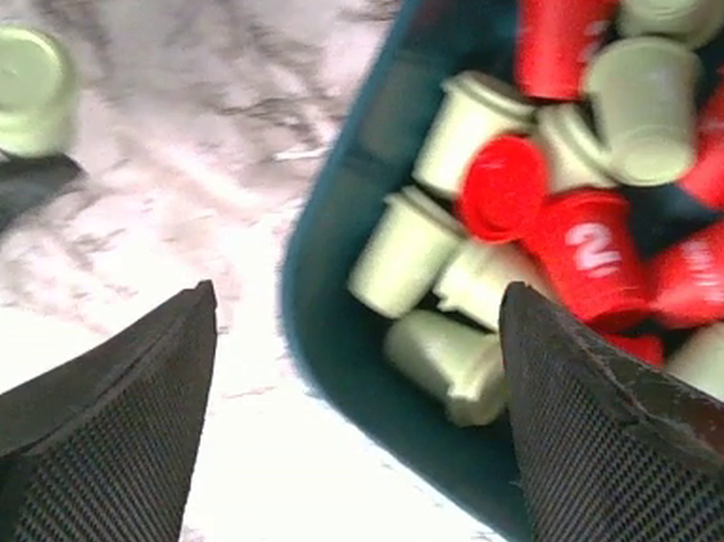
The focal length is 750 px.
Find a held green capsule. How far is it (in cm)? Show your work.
Location: (10, 87)
Endpoints: (8, 25), (8, 153)
Size in pixels = 153 - 25 = 128 px
True size ≈ 3.7 cm
Distance from the camera = focal length · true size / size in pixels = 750 · 3.7 / 128 = 21.7 cm
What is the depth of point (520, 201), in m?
0.250
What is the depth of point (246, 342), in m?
0.337
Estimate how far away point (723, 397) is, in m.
0.230
